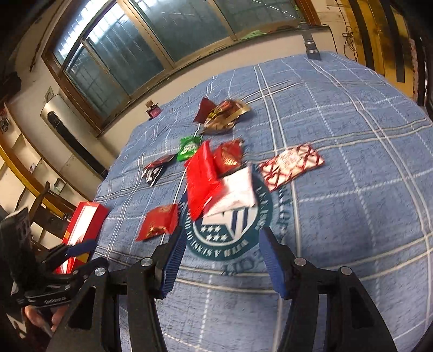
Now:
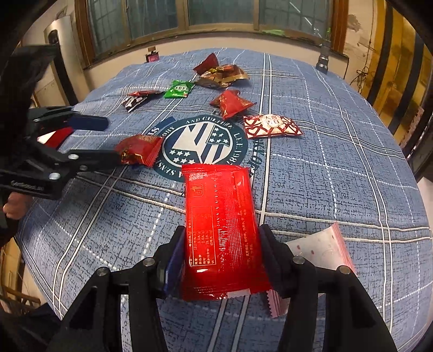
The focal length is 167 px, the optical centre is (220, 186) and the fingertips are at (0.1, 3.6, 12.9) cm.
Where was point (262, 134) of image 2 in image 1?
[283, 182]
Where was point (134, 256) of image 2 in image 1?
[195, 332]
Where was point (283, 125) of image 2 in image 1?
[301, 161]
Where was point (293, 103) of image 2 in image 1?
[304, 119]
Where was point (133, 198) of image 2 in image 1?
[181, 282]
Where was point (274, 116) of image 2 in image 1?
[289, 152]
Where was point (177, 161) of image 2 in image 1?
[210, 239]
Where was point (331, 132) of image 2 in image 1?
[353, 138]
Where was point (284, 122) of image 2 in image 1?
[302, 156]
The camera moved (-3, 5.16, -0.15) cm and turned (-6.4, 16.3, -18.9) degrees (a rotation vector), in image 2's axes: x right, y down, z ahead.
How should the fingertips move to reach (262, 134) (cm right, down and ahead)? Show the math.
In image 1: (283, 182)
Lens distortion: too large to triangulate
Depth by eye ≈ 18.9 cm
Right of the camera ≈ 5.0 cm
Down from the camera ≈ -6.2 cm
From the fingertips = (right, down, depth) - fingertips = (5.0, -6.2, 18.9) - (0.1, 3.6, 12.9) = (4.9, -9.8, 6.0) cm
Would the fingertips close on that exact spot? no
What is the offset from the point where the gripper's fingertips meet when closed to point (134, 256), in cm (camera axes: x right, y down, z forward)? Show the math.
In image 1: (195, 332)
Lens distortion: too large to triangulate
Depth by eye ≈ 11.4 cm
Right of the camera ≈ -7.0 cm
Down from the camera ≈ 5.8 cm
From the fingertips = (right, down, depth) - fingertips = (-7.0, 5.8, 11.4) - (0.1, 3.6, 12.9) = (-7.1, 2.2, -1.5) cm
Would the fingertips close on that exact spot? no
